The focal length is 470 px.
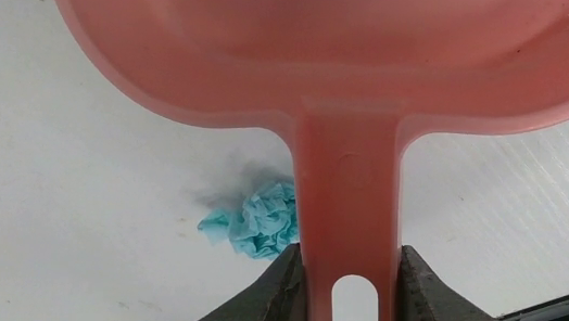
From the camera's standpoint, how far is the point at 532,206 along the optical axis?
0.175 m

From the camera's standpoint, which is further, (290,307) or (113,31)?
(113,31)

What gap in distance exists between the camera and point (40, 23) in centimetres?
18.3

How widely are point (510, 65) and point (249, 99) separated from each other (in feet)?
0.236

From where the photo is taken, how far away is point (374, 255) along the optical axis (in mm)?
116

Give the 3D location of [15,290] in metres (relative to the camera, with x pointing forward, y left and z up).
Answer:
(0.320, 0.167, -0.083)

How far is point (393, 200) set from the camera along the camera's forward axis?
113 mm

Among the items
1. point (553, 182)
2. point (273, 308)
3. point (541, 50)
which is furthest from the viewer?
point (553, 182)

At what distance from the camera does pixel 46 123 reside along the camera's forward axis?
0.705ft

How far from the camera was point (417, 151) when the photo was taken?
17.3cm

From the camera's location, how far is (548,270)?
0.195m

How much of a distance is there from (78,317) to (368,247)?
0.275 metres

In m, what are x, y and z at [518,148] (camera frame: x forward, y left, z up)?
(0.160, -0.085, 0.005)

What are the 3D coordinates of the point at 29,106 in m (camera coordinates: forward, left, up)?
(0.211, 0.101, 0.021)

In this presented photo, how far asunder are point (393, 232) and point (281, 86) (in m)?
0.048

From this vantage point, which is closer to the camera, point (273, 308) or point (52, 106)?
point (273, 308)

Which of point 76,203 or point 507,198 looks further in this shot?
point 76,203

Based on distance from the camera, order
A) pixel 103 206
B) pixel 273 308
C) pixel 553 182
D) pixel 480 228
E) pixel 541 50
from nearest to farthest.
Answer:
1. pixel 273 308
2. pixel 541 50
3. pixel 553 182
4. pixel 480 228
5. pixel 103 206

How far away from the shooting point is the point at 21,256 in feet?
0.956

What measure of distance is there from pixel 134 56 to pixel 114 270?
0.595 ft

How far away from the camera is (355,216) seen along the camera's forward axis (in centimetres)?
11.5

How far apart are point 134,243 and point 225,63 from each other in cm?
14.9

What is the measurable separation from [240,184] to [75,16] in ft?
0.333
